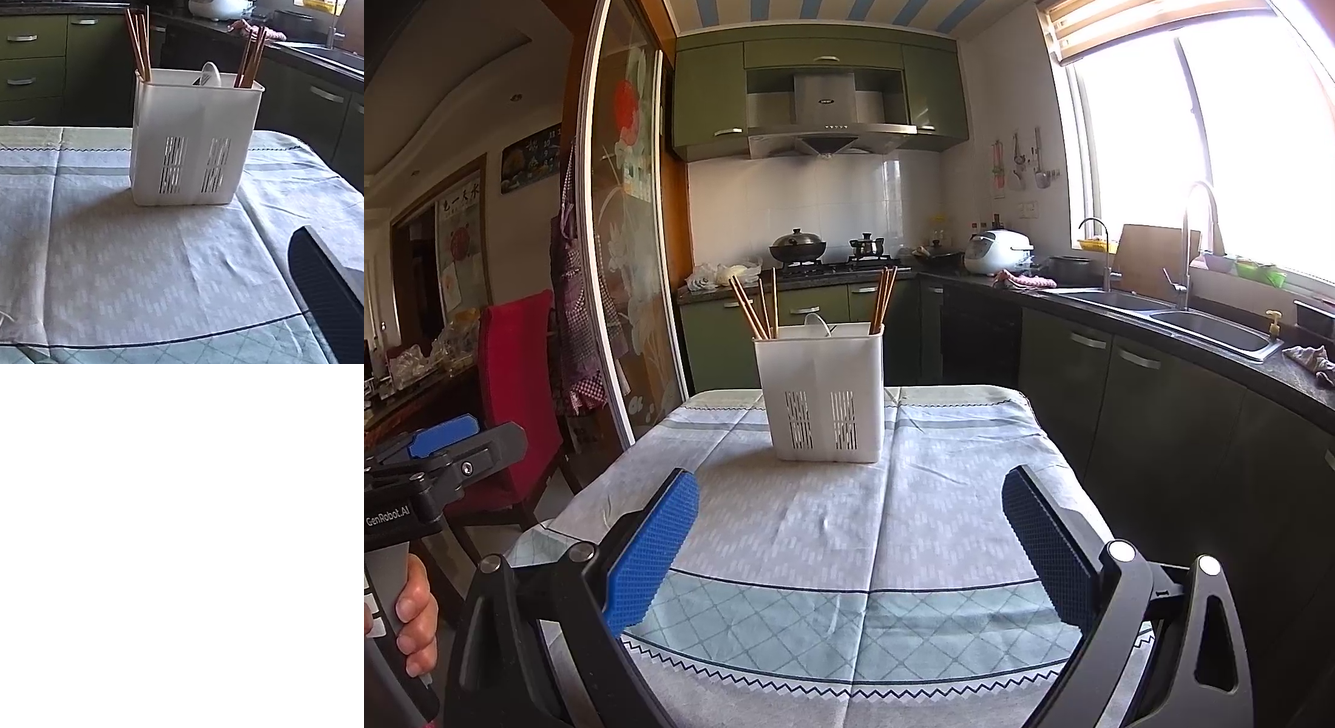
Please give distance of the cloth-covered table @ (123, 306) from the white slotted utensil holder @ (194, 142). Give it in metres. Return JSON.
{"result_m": 0.201}
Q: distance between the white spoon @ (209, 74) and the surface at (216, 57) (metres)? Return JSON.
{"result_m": 1.074}
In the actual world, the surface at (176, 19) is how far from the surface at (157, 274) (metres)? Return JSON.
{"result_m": 1.484}
